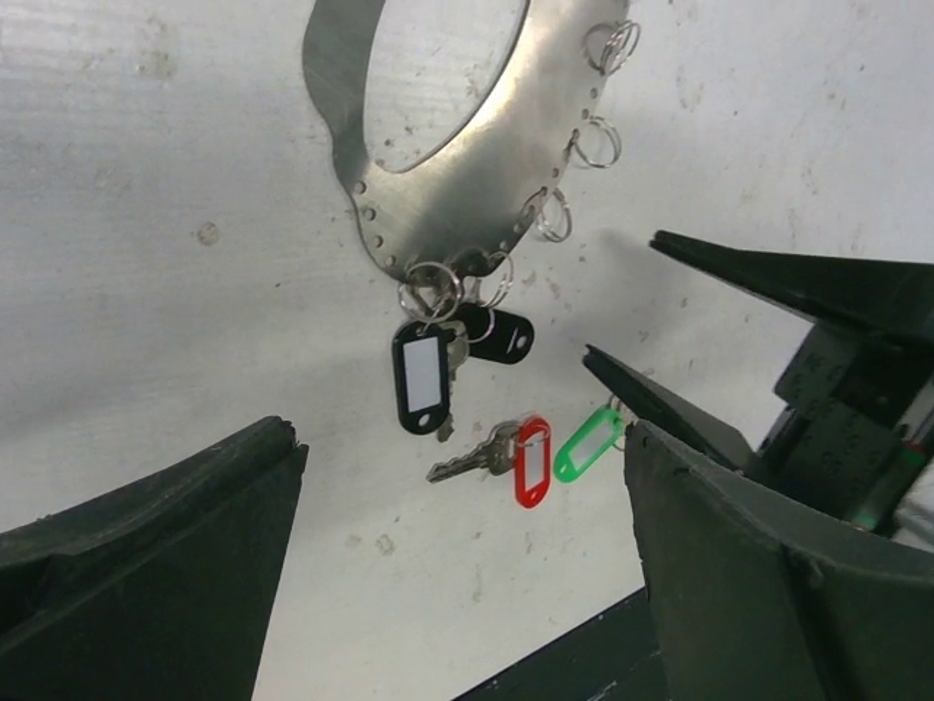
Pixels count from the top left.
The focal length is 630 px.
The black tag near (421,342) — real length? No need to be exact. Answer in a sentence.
I'd say 5 cm.
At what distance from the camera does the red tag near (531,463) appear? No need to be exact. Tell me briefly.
Estimated at 31 cm.
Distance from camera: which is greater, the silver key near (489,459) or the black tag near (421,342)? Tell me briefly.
The silver key, by depth.
